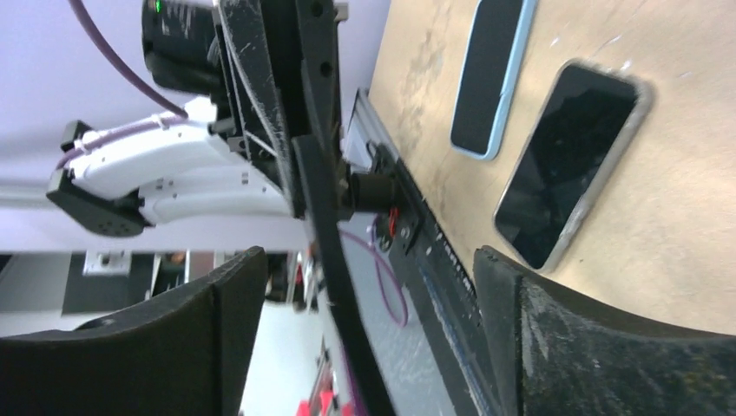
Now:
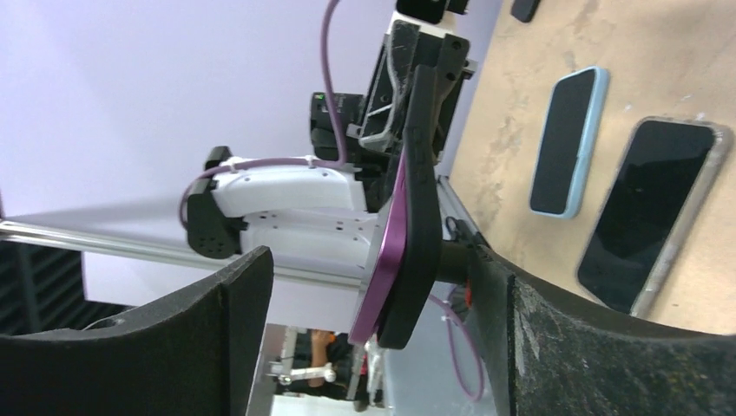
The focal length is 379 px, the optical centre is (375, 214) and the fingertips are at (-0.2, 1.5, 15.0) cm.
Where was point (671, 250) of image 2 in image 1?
[584, 207]
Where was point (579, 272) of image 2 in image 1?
[497, 217]
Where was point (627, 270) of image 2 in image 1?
[543, 223]
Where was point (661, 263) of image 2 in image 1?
[574, 219]
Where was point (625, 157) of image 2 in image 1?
[548, 99]
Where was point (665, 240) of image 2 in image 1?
[580, 197]
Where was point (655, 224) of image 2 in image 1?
[572, 179]
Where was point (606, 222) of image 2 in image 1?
[525, 170]
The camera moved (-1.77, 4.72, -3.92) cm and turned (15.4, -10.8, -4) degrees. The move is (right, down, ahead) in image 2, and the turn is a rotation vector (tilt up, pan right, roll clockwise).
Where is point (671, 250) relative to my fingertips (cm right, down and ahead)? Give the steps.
Same point in image 1: (584, 207)
Lens distortion: small
Corrected for the turn = (584, 207) rotated by (-15.4, 10.8, 4) degrees = (697, 338)
Shift in y = 338 - 250 = 88 px
Pixels from centre = 338 - 214 = 124 px
Depth = (focal length * move down - pixels from centre * move ahead) / shift = (379 * 4.72 - 124 * (-3.92)) / 88 = (1788.88 - (-486.08)) / 88 = 2274.96 / 88 = 25.9 cm
Right of the camera: about 20.6 cm
Down from the camera: about 2.5 cm
Offset = (right, down, depth) - fingertips = (20.6, 2.5, 25.9) - (-0.2, 1.5, 15.0) = (20.8, 1.0, 10.9) cm
Would closing now pinch that exact spot? no
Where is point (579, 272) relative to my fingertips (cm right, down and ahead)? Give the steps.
Same point in image 1: (497, 217)
Lens distortion: small
Corrected for the turn = (497, 217) rotated by (-15.4, 10.8, 4) degrees = (586, 339)
Shift in y = 339 - 272 = 67 px
Pixels from centre = 339 - 214 = 125 px
Depth = (focal length * move down - pixels from centre * move ahead) / shift = (379 * 4.72 - 125 * (-3.92)) / 67 = (1788.88 - (-490)) / 67 = 2278.88 / 67 = 34.0 cm
Right of the camera: about 18.5 cm
Down from the camera: about 5.3 cm
Offset = (right, down, depth) - fingertips = (18.5, 5.3, 34.0) - (-0.2, 1.5, 15.0) = (18.7, 3.8, 19.0) cm
Would closing now pinch that exact spot? no
